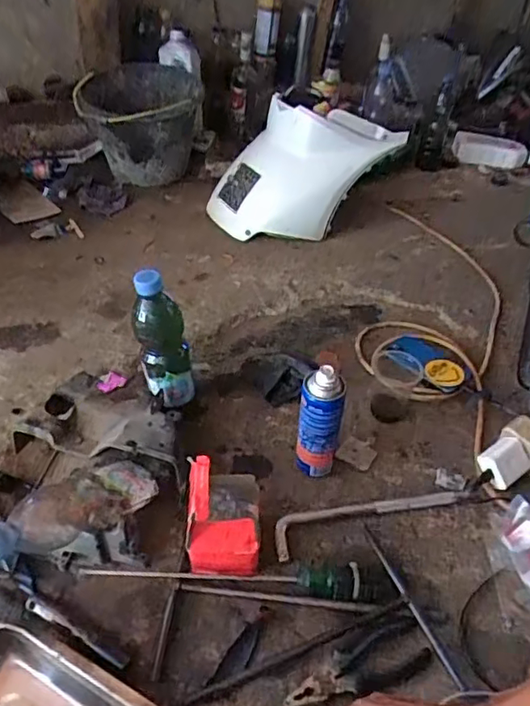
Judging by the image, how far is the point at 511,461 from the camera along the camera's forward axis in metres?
0.72

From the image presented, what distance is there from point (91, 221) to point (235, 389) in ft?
1.92

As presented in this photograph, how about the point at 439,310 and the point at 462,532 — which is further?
the point at 439,310

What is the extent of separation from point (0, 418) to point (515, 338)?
83.6 cm

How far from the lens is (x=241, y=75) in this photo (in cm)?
137.5

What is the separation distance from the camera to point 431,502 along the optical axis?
2.320 feet

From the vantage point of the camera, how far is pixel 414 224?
120.8cm

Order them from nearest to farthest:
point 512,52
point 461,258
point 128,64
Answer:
point 461,258 → point 128,64 → point 512,52

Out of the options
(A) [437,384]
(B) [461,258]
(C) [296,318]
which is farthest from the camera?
(B) [461,258]

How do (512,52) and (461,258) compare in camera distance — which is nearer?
(461,258)

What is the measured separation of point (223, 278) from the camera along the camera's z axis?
103.6cm

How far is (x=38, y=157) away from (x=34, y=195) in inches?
5.92

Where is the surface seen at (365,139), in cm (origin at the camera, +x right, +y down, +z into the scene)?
(19.4, -41.2, 106.7)

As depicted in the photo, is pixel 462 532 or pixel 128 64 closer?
pixel 462 532

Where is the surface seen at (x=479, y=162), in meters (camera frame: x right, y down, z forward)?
(0.559, -0.495, 1.442)

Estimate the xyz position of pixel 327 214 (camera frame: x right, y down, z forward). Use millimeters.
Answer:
(135, -298, 1191)

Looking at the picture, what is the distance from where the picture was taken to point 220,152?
134.0cm

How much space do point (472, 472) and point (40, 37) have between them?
130.6cm

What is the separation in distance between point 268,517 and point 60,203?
0.88 metres

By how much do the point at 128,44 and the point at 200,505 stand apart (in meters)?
1.12

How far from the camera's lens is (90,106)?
119.9cm

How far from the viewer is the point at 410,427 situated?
0.80 metres

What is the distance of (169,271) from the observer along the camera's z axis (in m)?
1.04
